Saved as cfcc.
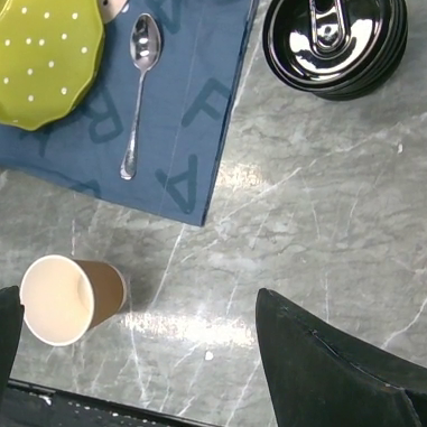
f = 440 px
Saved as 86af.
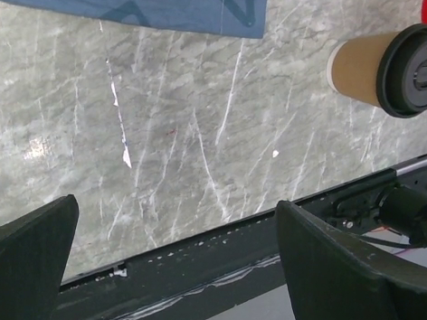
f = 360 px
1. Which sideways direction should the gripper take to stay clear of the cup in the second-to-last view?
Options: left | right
right
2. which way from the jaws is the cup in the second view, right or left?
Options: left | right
right
